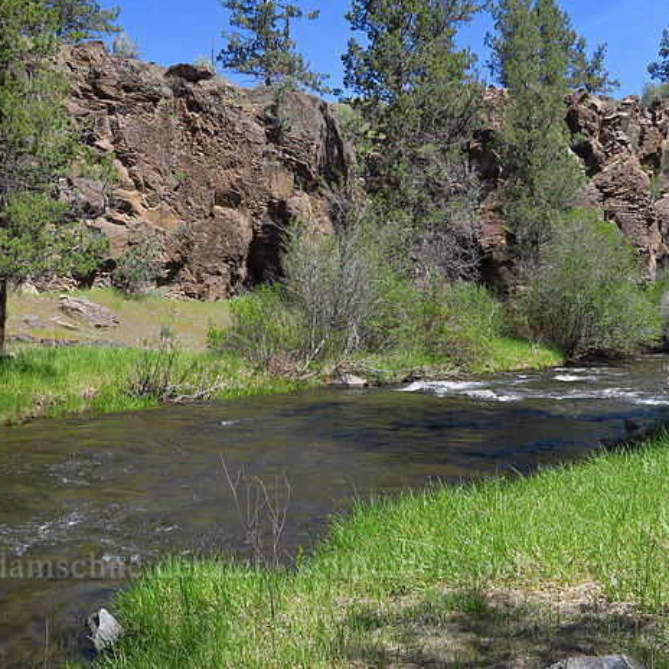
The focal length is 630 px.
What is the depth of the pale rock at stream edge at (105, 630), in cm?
450.0
